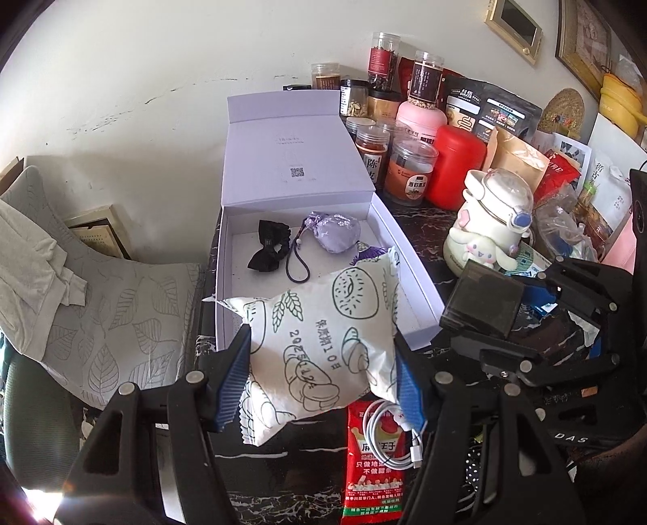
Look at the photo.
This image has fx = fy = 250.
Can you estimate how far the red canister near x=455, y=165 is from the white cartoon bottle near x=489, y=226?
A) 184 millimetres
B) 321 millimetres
A)
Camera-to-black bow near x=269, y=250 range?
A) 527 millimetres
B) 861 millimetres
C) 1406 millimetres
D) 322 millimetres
D)
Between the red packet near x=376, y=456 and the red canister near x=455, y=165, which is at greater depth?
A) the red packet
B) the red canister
B)
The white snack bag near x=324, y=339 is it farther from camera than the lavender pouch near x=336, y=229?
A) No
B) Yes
A)
